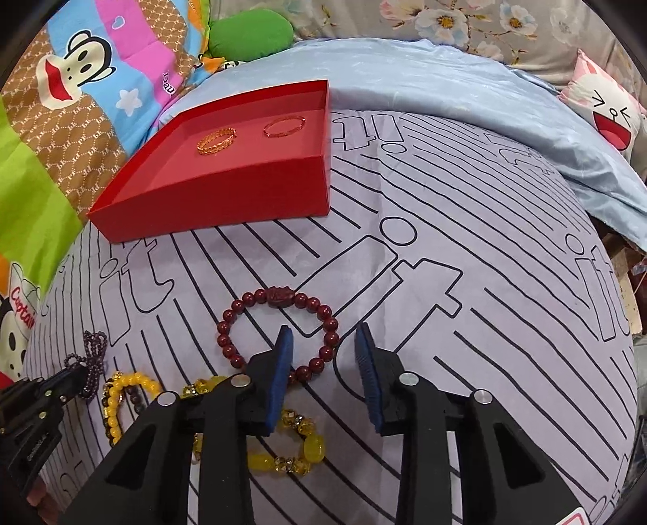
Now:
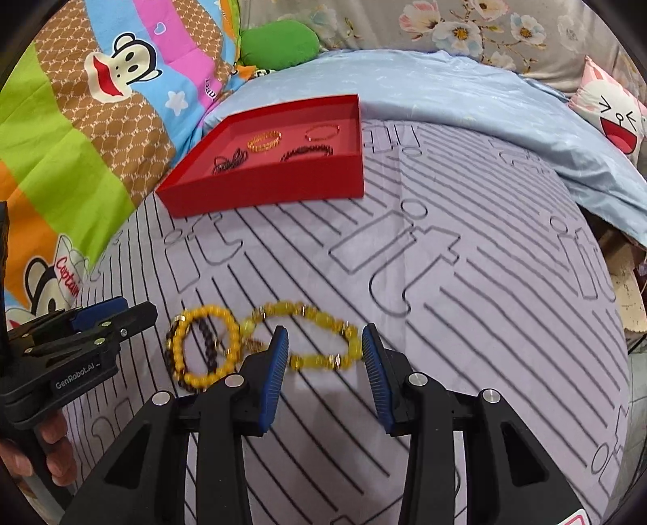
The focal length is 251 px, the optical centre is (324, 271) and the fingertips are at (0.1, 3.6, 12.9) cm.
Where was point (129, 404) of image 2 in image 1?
[83, 465]
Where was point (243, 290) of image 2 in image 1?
[172, 353]
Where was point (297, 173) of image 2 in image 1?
[247, 181]
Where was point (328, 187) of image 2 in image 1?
[282, 202]
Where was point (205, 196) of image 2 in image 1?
[141, 217]
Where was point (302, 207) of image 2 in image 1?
[247, 232]
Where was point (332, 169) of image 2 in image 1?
[289, 175]
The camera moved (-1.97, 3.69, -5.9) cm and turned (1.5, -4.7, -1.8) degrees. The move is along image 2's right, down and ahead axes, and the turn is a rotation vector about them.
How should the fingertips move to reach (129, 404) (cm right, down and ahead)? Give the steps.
Match in image 1: (83, 465)
Lens distortion: too large to triangulate
Estimated depth ≈ 14.4 cm
Right of the camera ≈ -16.9 cm
Down from the camera ≈ 11.5 cm
Offset = (right, down, depth) - fingertips = (-16.9, 11.5, 14.4) - (0.1, 3.6, 12.9) = (-17.0, 7.9, 1.5) cm
Between the fingers? no
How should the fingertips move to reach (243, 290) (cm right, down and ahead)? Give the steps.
Match in image 1: (172, 353)
Lens distortion: too large to triangulate
Estimated depth ≈ 19.5 cm
Right of the camera ≈ -6.6 cm
Down from the camera ≈ 1.5 cm
Offset = (right, down, depth) - fingertips = (-6.6, 1.5, 19.5) - (0.1, 3.6, 12.9) = (-6.7, -2.1, 6.6) cm
Between the fingers? no
